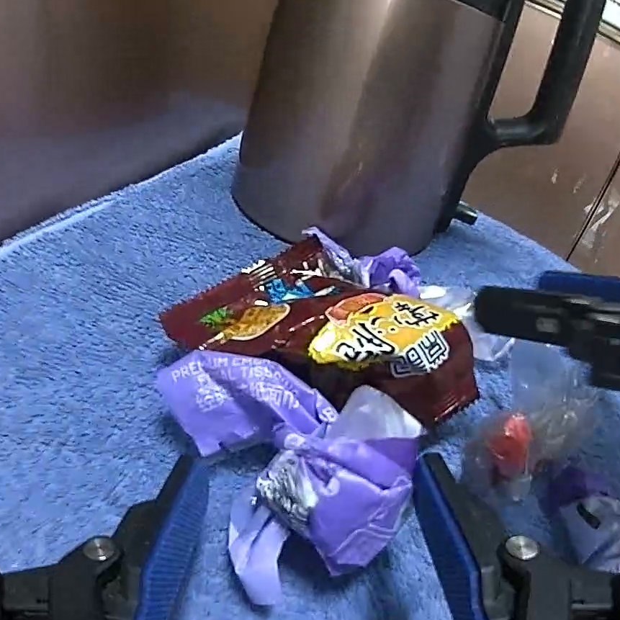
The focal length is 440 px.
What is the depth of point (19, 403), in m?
0.146
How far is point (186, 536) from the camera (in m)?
0.097
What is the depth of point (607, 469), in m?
0.181
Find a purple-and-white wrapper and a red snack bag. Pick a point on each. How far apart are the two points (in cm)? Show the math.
Purple-and-white wrapper: at (338, 483), depth ≈ 11.0 cm
Red snack bag: at (290, 311), depth ≈ 16.3 cm
Offset in the image plane ≈ 5.0 cm
Depth offset = 16.3 - 11.0 = 5.3 cm
Total distance = sqrt(offset in the image plane^2 + depth offset^2) = sqrt(5.0^2 + 5.3^2) = 7.3 cm
